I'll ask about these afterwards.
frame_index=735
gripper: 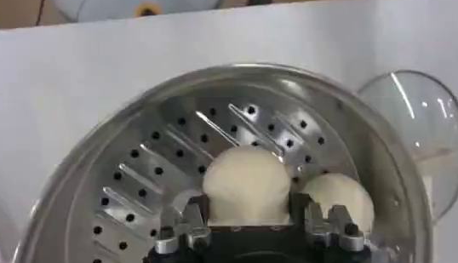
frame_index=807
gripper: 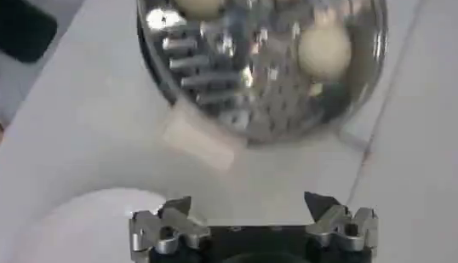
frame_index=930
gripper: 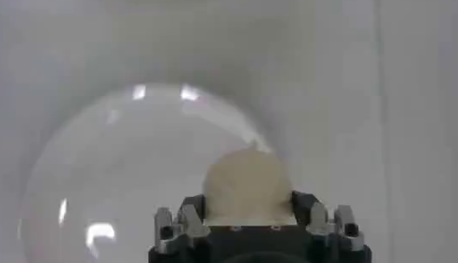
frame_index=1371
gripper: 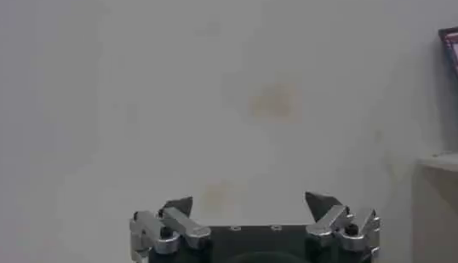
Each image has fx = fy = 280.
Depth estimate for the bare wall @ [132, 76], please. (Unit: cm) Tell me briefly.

The depth of the bare wall @ [132, 76] is 56.6 cm.

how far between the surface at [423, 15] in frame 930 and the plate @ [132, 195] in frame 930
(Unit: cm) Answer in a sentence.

The distance separating the surface at [423, 15] in frame 930 and the plate @ [132, 195] in frame 930 is roughly 50.2 cm.

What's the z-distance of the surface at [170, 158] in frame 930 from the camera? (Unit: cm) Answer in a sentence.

The distance between the camera and the surface at [170, 158] in frame 930 comes out to 36.3 cm.

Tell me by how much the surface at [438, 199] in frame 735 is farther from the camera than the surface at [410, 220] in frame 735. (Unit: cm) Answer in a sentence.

The surface at [438, 199] in frame 735 is farther from the camera than the surface at [410, 220] in frame 735 by 26.0 cm.

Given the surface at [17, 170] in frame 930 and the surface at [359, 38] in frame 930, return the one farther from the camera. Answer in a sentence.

Of the pair the surface at [17, 170] in frame 930 and the surface at [359, 38] in frame 930, the one farther out is the surface at [359, 38] in frame 930.

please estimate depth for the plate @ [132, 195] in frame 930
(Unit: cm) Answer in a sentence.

The plate @ [132, 195] in frame 930 is at a depth of 35.3 cm.

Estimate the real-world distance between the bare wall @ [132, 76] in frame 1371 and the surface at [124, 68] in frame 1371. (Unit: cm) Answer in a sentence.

The distance from the bare wall @ [132, 76] in frame 1371 to the surface at [124, 68] in frame 1371 is 2.2 cm.

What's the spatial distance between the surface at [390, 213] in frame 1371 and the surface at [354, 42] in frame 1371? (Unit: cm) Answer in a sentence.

The actual distance between the surface at [390, 213] in frame 1371 and the surface at [354, 42] in frame 1371 is close to 39.6 cm.

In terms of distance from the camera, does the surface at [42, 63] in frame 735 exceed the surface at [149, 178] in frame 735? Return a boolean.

True

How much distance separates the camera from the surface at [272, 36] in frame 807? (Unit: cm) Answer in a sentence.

The surface at [272, 36] in frame 807 sits 36.9 cm from the camera.

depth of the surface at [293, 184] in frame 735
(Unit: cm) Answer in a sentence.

In camera coordinates, the surface at [293, 184] in frame 735 has a depth of 26.4 cm.

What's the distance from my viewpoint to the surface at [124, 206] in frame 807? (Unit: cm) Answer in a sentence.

The distance between the lens and the surface at [124, 206] in frame 807 is 43.2 cm.

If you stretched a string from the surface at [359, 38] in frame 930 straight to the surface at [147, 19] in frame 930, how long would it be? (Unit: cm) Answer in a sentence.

Going straight from the surface at [359, 38] in frame 930 to the surface at [147, 19] in frame 930 covers 32.5 cm.

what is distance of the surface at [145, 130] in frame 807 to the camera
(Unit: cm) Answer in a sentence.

From where the picture was taken, the surface at [145, 130] in frame 807 is about 46.6 cm away.

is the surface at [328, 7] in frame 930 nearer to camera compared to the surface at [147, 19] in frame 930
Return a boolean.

False

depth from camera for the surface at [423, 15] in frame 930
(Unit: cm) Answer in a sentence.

The surface at [423, 15] in frame 930 sits 42.0 cm from the camera.

